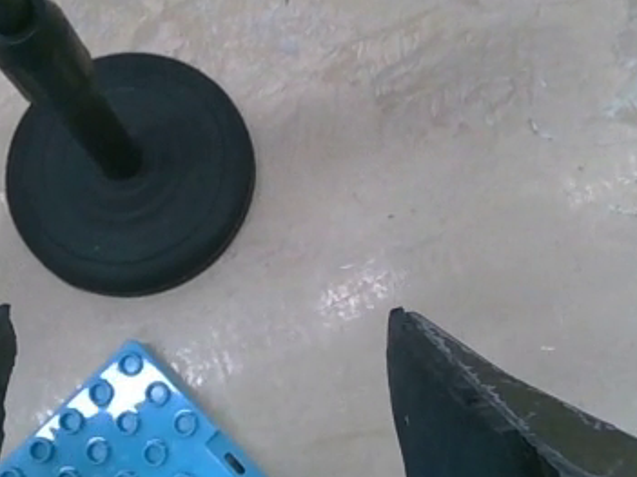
Operator: camera to the spot at pixel (278,86) longer than camera to the spot at pixel (20,459)? Answer yes or no.
Robot: yes
Operator: Estimate the distance from the camera to the spot at pixel (137,207).
Robot: 32.4 centimeters
Operator: Please verify whether the lens is less than 10 centimeters from the spot at pixel (133,476). Answer yes or no.
Robot: no
Operator: The spot at pixel (278,86) from the spot at pixel (394,144), distance?
Robot: 5.9 centimeters
Operator: What's the range from the camera to the spot at pixel (394,144)?
Robot: 34.8 centimeters
Operator: what is distance between the spot at pixel (142,120) and the spot at pixel (20,459)
Robot: 14.7 centimeters
Operator: What's the length of the vector from the spot at pixel (559,196) to the spot at pixel (133,476)?
Robot: 21.0 centimeters
